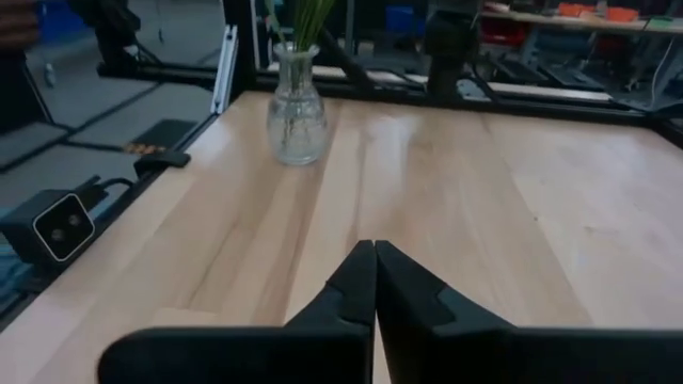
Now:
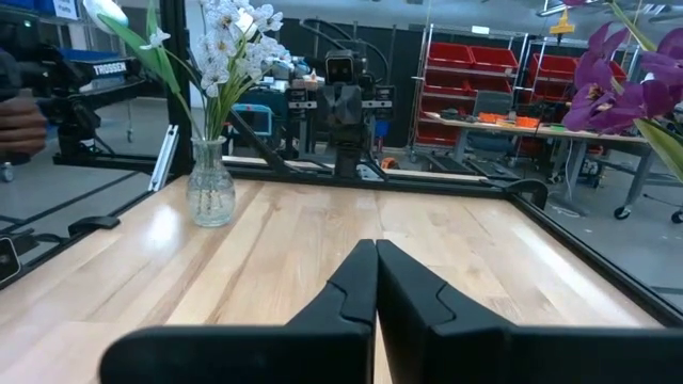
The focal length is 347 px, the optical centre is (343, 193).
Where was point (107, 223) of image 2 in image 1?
[175, 160]
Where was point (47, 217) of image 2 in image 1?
[98, 123]
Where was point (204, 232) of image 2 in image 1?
[291, 172]
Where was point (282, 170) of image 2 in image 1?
[365, 85]
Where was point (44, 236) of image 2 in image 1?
[111, 182]
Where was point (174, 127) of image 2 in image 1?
[232, 29]
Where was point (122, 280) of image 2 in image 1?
[213, 243]
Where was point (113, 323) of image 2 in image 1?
[220, 312]
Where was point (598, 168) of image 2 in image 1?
out of view
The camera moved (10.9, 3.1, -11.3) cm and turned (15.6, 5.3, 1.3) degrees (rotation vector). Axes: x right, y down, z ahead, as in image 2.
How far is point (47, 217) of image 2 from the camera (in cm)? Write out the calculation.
Same point in image 1: (98, 123)
Lens distortion: small
With the camera's turn undone = (98, 123) rotated by (-15.6, -5.3, -1.3) degrees = (50, 223)
Shift in y = 223 − 217 = 6 px, too small to triangulate
Estimated depth ≈ 229.2 cm
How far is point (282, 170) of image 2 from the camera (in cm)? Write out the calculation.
Same point in image 1: (365, 85)
Lens distortion: small
With the camera's turn undone = (365, 85) rotated by (-15.6, -5.3, -1.3) degrees = (331, 183)
Shift in x = 331 − 282 = 49 px
Pixels from centre = 331 − 343 = -12 px
Depth = (focal length × move right − pixels from centre × move ahead) ÷ shift = (347 × 10.9 − (-12) × (-11.3)) ÷ 49 = (3782.3 − 135.6) ÷ 49 = 3646.7 ÷ 49 = 74.4 cm
